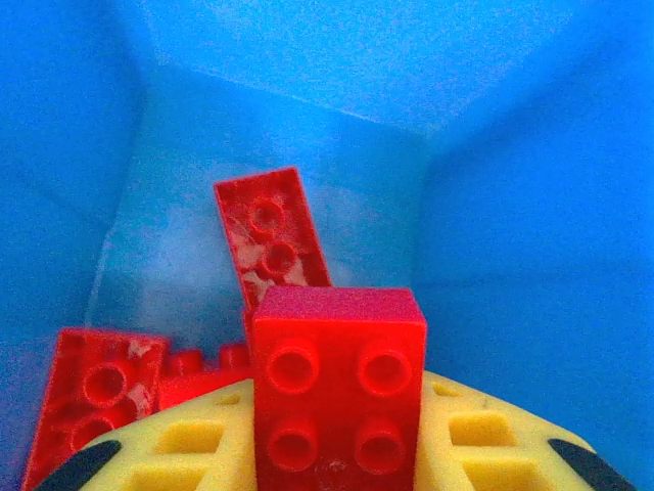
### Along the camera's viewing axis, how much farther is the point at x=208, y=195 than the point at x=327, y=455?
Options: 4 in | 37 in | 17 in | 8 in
4 in

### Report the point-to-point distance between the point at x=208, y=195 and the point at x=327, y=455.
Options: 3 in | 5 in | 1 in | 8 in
5 in

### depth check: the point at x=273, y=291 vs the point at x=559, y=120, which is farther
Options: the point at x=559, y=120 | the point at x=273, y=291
the point at x=559, y=120

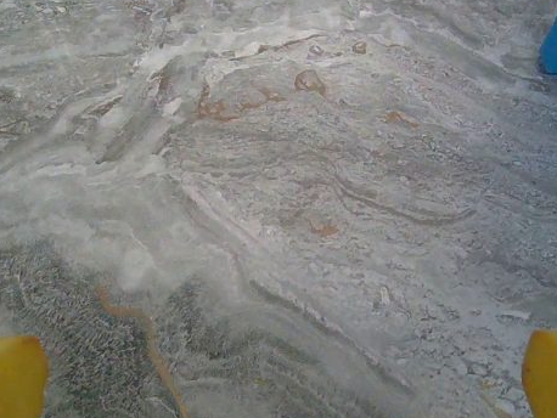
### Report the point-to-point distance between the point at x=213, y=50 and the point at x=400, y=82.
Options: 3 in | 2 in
3 in

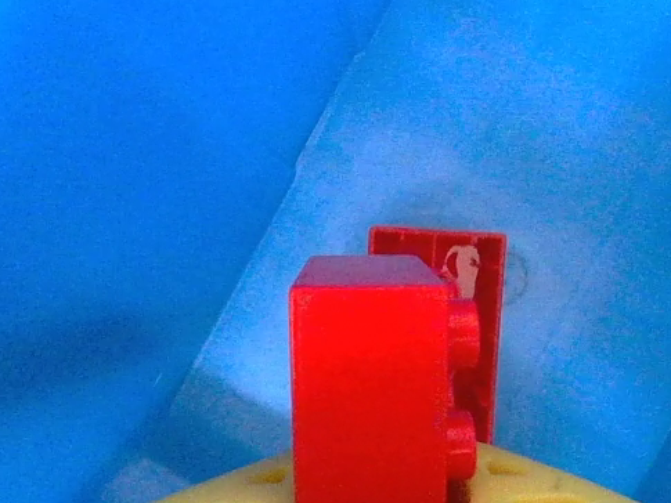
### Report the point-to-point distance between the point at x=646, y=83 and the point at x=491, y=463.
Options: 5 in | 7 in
5 in

